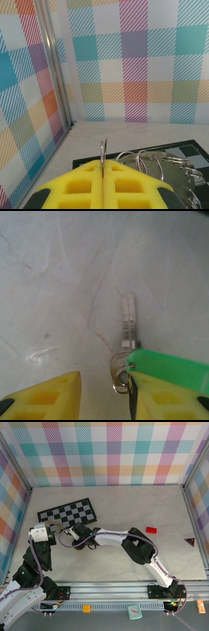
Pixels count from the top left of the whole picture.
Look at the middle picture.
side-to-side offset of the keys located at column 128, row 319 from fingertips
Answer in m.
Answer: right: 0.014 metres
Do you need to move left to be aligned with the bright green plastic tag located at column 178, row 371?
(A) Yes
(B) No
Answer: (B) No
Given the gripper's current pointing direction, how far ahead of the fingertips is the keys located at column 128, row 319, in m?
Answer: 0.022 metres
